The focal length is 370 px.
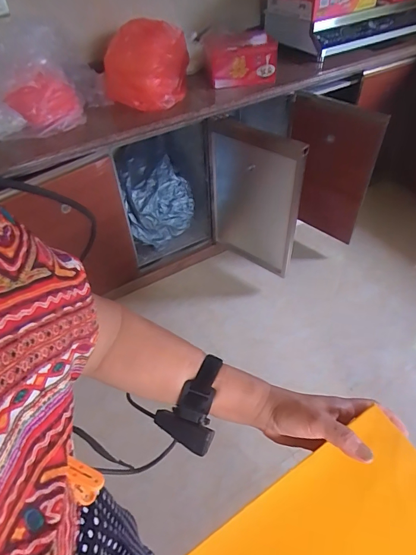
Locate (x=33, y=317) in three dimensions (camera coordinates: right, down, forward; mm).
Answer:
(-113, 26, 240)

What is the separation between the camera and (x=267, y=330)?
165.4 centimetres

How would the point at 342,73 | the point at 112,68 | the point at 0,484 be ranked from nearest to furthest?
the point at 0,484, the point at 112,68, the point at 342,73

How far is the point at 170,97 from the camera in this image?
1.424m

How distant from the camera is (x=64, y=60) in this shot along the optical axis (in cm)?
123.0

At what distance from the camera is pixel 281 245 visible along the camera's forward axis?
5.771ft

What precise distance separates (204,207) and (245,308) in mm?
555

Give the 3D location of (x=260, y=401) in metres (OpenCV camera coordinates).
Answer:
(0.057, 0.134, 0.400)

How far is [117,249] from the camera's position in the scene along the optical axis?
1466 millimetres

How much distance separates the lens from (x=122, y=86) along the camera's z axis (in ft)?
4.525

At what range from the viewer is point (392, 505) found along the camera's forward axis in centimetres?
33.5

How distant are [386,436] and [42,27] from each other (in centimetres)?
139.1

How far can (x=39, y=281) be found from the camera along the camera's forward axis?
0.247m

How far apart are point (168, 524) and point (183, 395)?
0.943 m

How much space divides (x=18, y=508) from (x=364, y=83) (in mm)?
2860

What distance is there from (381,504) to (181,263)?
169.7 centimetres

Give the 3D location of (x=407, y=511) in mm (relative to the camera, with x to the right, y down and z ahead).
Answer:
(178, 209, 330)

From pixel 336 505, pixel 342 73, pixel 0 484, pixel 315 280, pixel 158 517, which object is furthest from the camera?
pixel 342 73

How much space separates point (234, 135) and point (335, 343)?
0.952 meters

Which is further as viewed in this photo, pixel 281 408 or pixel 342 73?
pixel 342 73

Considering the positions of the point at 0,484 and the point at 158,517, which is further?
the point at 158,517

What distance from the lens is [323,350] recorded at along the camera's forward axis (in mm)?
1569

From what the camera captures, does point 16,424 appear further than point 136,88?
No
